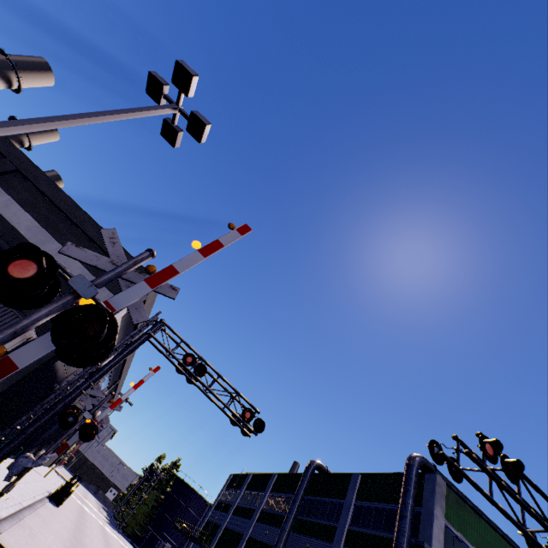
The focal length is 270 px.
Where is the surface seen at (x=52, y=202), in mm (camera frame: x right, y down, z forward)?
(-13619, -4399, 16859)

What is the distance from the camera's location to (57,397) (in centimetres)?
1173

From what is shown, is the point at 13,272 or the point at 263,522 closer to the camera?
the point at 13,272

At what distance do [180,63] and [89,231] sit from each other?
42.9 feet

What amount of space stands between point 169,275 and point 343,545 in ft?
92.3

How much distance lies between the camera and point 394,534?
17.7m

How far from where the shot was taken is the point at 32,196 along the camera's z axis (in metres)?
16.6

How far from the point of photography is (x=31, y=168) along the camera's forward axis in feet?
56.4

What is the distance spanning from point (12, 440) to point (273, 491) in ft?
112

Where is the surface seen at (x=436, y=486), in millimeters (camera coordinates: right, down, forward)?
(11409, 14961, 19266)

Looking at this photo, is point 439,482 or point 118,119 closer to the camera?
point 118,119

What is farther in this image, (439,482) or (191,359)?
(439,482)

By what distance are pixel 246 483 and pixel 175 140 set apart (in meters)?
48.6

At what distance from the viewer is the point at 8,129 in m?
5.39

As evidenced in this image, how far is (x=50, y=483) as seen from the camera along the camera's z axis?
28.9 m

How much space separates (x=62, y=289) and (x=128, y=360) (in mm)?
15598

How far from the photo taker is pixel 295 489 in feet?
104

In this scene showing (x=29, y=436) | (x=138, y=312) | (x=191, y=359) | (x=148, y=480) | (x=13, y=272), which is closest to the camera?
(x=13, y=272)

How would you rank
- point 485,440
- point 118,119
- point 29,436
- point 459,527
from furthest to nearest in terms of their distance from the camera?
point 459,527 → point 29,436 → point 485,440 → point 118,119

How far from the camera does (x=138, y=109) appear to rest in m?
7.54

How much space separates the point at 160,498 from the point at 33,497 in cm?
5192

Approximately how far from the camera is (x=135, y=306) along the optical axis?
182 inches

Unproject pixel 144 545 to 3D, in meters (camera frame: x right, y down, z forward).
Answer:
(-24.77, 51.90, 52.31)
